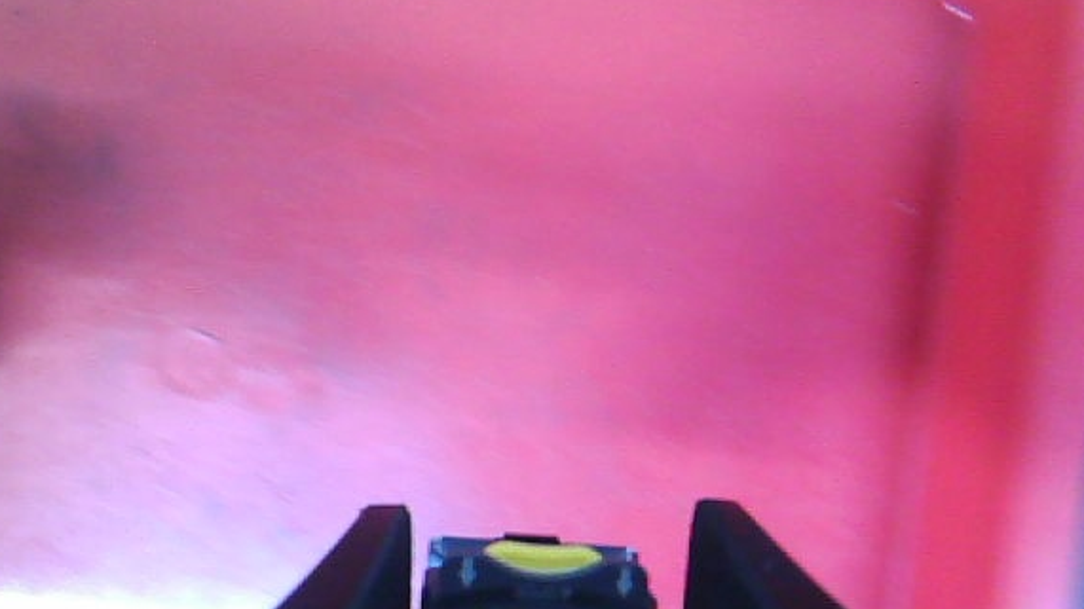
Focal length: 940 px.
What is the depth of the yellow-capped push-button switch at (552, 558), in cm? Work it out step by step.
True size ~ 1.2 cm
Opposite edges: (486, 554), (600, 562)
Size in pixels = sqrt((600 - 486)**2 + (562 - 554)**2) = 114 px
Distance = focal length * true size / size in pixels = 940 * 1.2 / 114 = 9.9 cm
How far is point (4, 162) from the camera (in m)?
0.236
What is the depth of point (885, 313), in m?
0.230
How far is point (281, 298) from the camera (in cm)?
23.4
